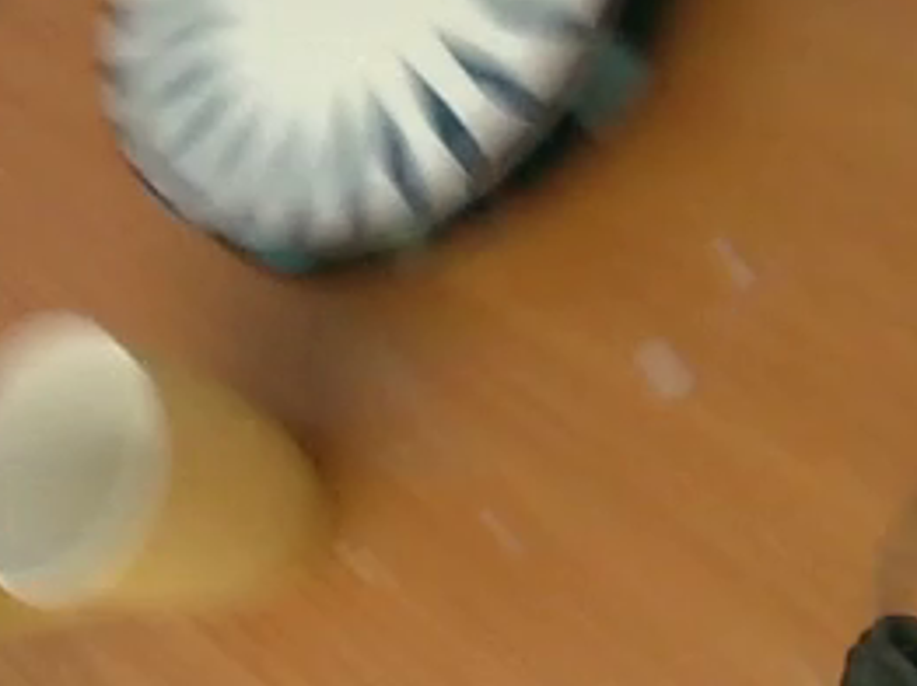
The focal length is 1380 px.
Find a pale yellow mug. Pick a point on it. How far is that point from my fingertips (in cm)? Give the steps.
Where the fingertips would meet: pixel (303, 656), depth ≈ 9.6 cm
Pale yellow mug: pixel (218, 502), depth ≈ 41.4 cm
Forward = object depth − fingertip depth = 41.4 − 9.6 = 31.8 cm
Right of the fingertips ≈ -2.1 cm
Down from the fingertips ≈ 6.2 cm
Total distance = √(forward² + right² + down²) = √(31.8² + (-2.1)² + 6.2²) = 32.5 cm
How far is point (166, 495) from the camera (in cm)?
39.2
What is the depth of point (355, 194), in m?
0.43
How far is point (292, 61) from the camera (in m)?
0.47
